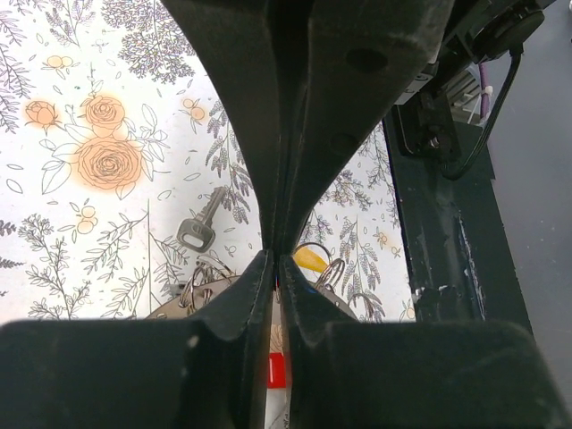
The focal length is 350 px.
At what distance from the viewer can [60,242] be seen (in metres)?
0.22

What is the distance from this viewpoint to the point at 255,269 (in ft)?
0.40

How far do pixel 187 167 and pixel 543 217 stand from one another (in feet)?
1.22

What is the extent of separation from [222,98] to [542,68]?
55.6cm

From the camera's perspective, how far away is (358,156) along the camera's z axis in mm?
316

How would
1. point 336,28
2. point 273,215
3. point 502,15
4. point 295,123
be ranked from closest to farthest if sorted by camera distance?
1. point 336,28
2. point 295,123
3. point 273,215
4. point 502,15

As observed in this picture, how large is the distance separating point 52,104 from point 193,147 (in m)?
0.10

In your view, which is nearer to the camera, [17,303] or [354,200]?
[17,303]

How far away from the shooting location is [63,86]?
249 mm

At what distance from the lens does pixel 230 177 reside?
26.9 centimetres

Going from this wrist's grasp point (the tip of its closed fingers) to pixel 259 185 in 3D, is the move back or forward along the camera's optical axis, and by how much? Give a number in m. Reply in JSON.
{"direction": "back", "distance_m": 0.029}

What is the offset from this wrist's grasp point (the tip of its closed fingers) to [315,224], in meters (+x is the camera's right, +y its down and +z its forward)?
(0.031, -0.012, 0.130)

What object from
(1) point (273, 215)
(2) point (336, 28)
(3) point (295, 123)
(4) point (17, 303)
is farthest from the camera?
(4) point (17, 303)

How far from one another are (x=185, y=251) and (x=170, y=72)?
0.15 meters

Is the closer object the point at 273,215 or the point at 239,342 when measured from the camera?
the point at 239,342

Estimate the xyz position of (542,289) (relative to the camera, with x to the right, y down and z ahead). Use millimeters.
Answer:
(257, 70, 338)

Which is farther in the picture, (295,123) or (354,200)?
(354,200)

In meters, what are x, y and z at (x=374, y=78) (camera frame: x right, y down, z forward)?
(0.019, -0.027, 0.069)

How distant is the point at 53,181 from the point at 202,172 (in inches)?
3.85

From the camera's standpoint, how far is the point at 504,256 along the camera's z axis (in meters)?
0.34

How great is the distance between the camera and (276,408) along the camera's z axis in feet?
0.74

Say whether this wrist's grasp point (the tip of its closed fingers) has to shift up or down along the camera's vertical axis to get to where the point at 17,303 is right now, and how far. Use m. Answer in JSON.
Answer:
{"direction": "down", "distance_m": 0.032}

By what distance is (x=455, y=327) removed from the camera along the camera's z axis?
3.4 centimetres

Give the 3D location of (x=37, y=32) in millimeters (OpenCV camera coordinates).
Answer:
(-179, -137, 256)

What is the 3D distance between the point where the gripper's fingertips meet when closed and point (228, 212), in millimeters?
118

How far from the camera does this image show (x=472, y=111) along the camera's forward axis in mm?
388

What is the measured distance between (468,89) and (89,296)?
0.42m
